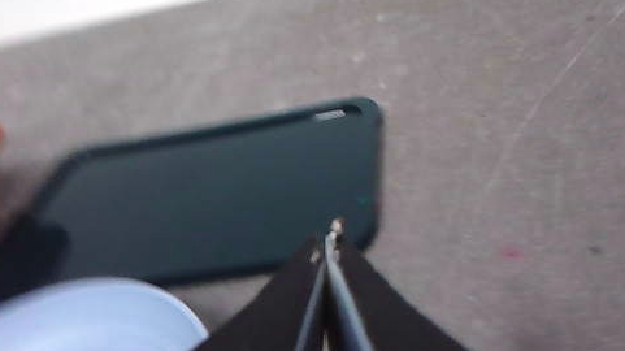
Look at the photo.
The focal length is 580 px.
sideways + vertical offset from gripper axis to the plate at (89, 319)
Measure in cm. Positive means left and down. [12.8, 13.5]
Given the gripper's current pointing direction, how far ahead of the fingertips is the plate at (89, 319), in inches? 6.1
